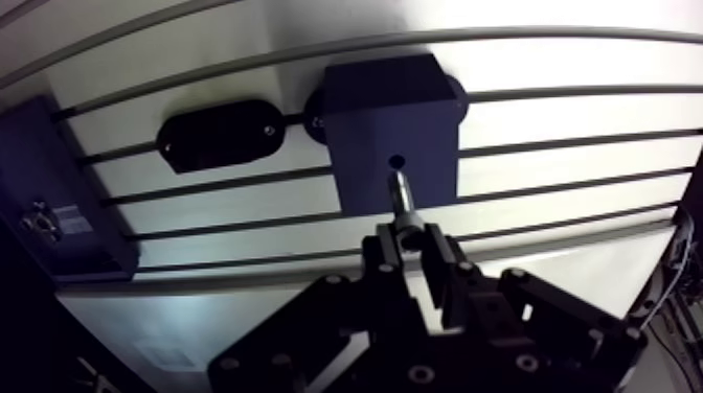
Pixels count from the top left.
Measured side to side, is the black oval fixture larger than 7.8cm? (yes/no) no
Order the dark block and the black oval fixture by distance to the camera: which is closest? That would be the dark block.
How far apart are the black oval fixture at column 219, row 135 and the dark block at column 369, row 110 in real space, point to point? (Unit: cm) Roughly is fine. I'd say 13cm.
